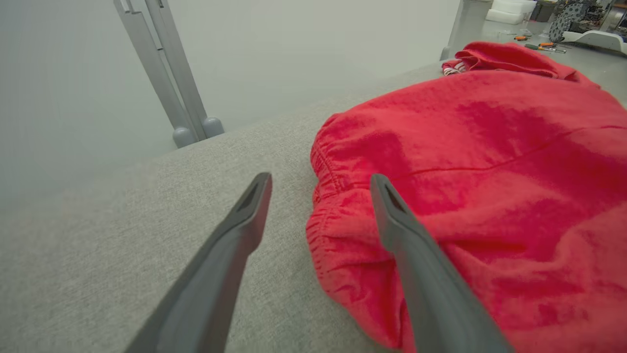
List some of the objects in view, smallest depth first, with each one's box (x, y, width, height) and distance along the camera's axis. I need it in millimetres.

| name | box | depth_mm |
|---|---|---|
| red garment | [307, 50, 320, 303] | 117 |
| red garment | [442, 42, 157, 45] | 325 |
| white plastic container | [486, 9, 39, 16] | 2389 |

